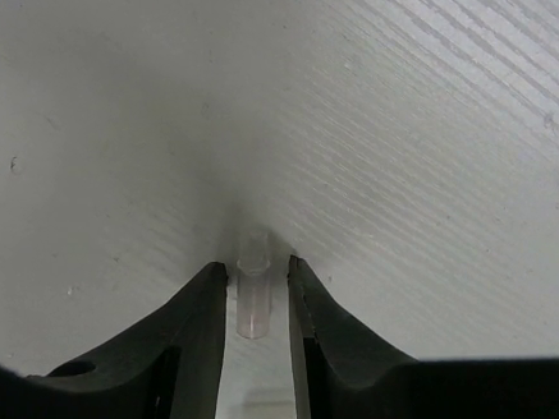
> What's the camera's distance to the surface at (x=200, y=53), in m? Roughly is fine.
0.13 m
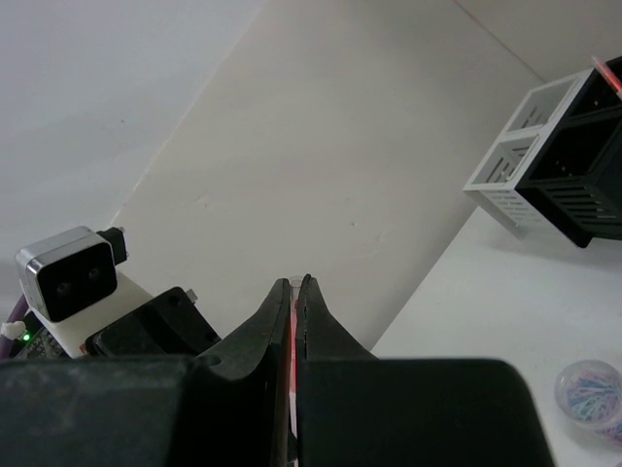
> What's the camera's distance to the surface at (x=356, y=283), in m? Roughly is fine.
0.78 m
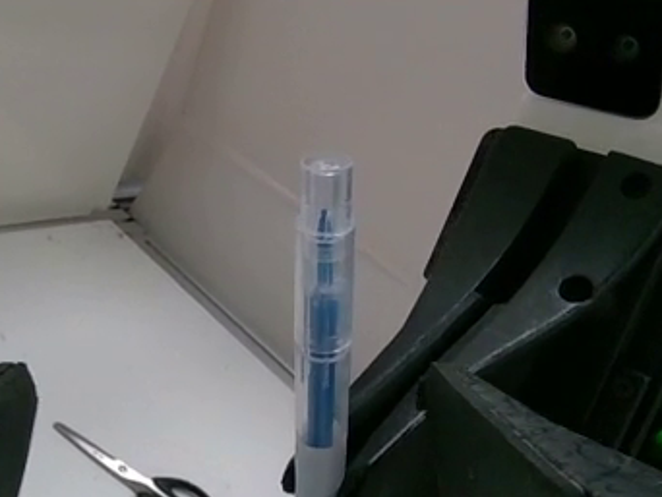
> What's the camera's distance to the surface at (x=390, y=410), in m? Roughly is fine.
0.16 m
